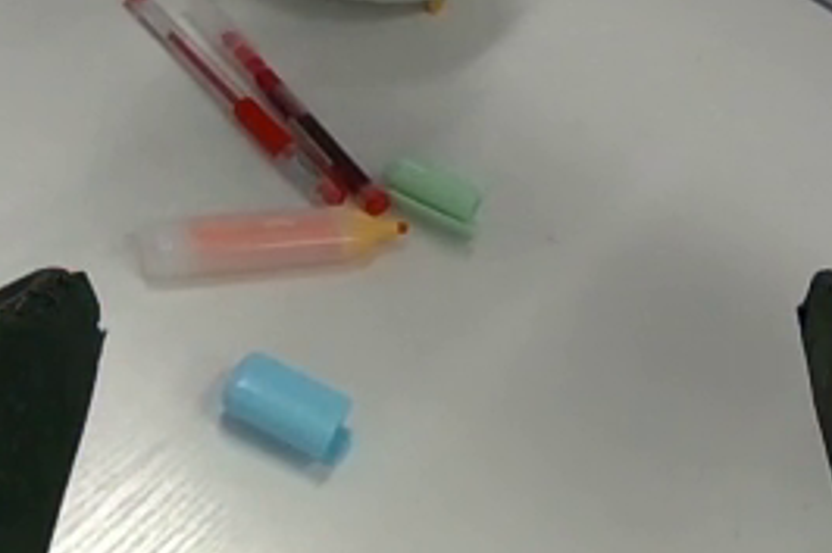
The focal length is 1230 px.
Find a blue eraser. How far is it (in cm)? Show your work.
Pixel: (273, 398)
Endpoints: (272, 441), (306, 374)
Size in the image = sqrt((306 - 272)**2 + (441 - 374)**2) = 75 px
Physical size ~ 2.4 cm
Depth = focal length * physical size / size in the image = 1230 * 2.4 / 75 = 39.4 cm
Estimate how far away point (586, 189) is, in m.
0.546
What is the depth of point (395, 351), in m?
0.452
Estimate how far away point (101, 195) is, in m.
0.462
